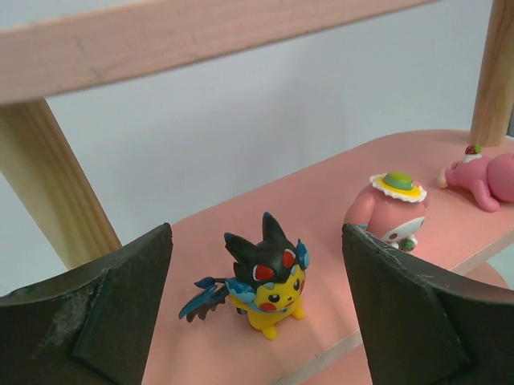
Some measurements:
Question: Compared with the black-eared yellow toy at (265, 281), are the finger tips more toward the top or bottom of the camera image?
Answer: Top.

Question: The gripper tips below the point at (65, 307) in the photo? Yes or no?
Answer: No.

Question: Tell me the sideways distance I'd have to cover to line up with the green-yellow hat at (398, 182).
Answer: Right by 8.2 cm.

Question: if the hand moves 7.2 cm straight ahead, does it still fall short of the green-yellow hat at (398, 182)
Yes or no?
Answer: No.

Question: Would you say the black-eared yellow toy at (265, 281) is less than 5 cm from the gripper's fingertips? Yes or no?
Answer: Yes.

